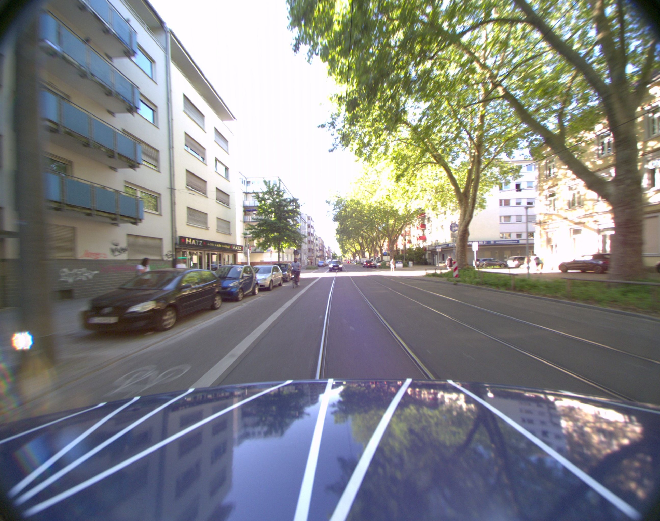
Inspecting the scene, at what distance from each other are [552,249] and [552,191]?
5.66 meters

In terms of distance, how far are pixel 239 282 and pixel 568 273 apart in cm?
2434

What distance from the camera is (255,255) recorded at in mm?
43188

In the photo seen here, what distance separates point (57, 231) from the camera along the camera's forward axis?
9.24 metres

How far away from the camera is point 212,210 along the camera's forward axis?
20350mm

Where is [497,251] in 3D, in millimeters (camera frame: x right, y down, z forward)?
(27586, -1842, 38353)

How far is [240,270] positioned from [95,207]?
6136mm

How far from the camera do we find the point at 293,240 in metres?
25.4

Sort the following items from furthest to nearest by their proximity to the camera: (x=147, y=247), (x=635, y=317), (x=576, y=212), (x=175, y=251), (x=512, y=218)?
(x=512, y=218)
(x=576, y=212)
(x=175, y=251)
(x=147, y=247)
(x=635, y=317)

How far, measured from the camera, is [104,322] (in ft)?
15.8

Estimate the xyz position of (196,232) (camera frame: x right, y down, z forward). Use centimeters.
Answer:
(-1048, -234, 1803)

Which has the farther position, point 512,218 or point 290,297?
point 512,218

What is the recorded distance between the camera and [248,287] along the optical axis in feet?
35.3

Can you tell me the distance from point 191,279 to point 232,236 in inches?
727

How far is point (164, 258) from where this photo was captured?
1466 centimetres

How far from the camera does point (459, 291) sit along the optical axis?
12227 millimetres

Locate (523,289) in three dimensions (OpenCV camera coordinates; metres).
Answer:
(8.56, 1.18, 10.30)

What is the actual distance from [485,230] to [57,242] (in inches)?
1843

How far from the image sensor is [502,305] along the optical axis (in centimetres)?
832

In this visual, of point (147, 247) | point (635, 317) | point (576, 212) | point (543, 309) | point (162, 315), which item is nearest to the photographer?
point (162, 315)

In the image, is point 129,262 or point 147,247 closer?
point 129,262

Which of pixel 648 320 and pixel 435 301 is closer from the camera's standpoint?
pixel 648 320

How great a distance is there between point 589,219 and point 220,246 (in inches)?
1240
